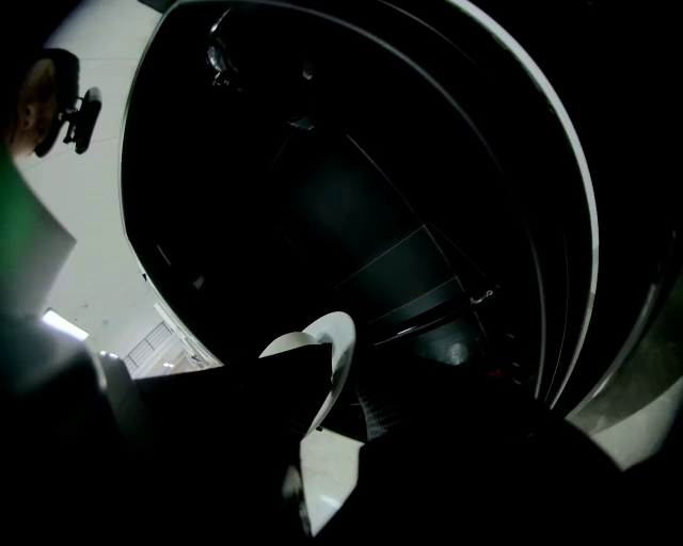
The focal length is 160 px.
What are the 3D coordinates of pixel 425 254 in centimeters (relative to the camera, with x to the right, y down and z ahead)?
(17.6, -3.1, 31.3)

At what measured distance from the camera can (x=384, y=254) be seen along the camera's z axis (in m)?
0.336

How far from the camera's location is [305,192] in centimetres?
31.9

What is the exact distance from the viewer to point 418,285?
34.8cm

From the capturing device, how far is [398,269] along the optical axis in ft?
1.127

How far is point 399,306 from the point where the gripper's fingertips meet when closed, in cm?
32.3

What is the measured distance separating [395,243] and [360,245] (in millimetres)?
74

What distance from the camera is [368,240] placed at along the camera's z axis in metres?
0.332

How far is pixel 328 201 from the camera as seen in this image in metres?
0.316

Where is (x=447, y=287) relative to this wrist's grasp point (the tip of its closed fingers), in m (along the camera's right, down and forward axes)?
(0.257, -0.010, 0.229)

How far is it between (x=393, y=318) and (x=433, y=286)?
137 millimetres

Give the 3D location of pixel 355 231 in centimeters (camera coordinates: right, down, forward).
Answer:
(3.1, -7.8, 33.1)

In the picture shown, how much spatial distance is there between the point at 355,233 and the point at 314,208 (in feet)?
0.342

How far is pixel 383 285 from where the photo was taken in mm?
371

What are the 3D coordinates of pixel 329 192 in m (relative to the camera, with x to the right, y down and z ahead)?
(-0.024, -0.155, 0.307)

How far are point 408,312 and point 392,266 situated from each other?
0.142 m

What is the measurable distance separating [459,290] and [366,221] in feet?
0.907

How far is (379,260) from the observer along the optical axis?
346 millimetres

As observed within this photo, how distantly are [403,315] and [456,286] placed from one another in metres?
0.148

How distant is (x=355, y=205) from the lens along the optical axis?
0.306 meters
